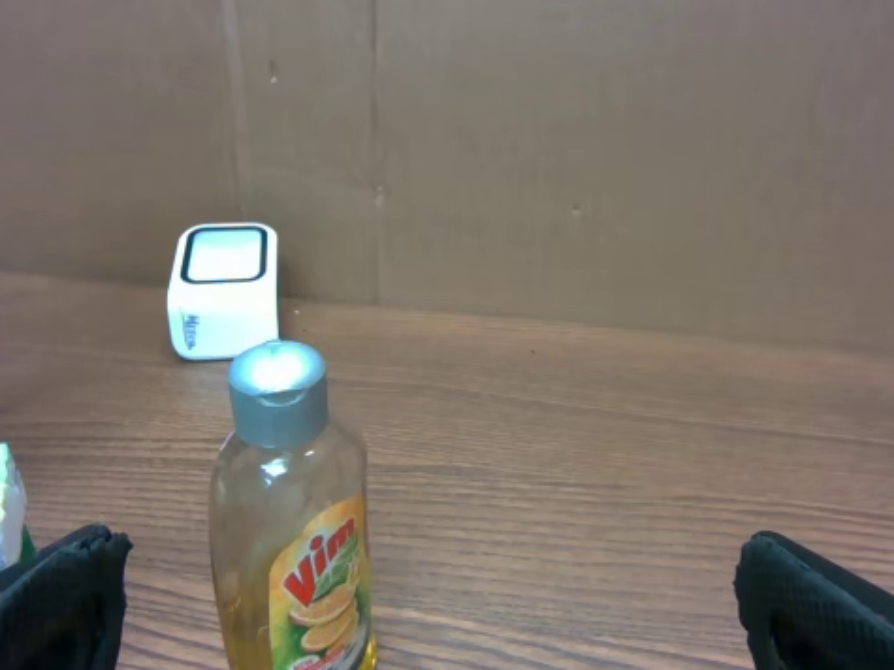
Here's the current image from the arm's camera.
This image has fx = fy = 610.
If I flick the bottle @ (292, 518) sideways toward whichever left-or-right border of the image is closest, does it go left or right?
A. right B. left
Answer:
B.
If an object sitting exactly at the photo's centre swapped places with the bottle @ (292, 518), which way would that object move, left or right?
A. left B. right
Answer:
A.
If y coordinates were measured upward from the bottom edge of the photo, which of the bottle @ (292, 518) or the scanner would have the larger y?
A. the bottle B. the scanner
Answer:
B.
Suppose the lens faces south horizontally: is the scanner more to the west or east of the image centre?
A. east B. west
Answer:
A.
